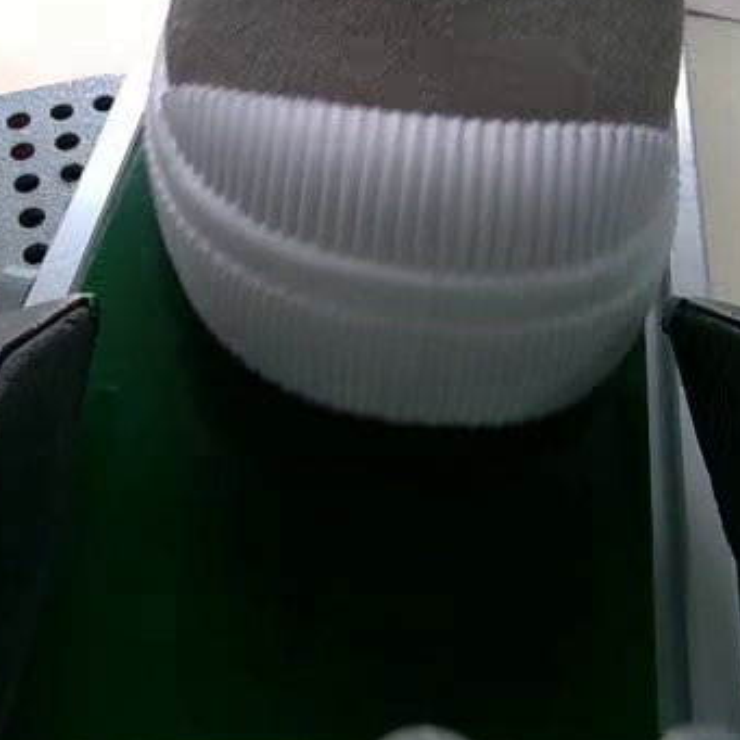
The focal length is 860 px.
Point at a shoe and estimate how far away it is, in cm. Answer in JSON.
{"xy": [413, 142], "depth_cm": 8.1}
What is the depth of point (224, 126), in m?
0.094
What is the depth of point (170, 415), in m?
0.104
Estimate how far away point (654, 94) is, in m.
0.085
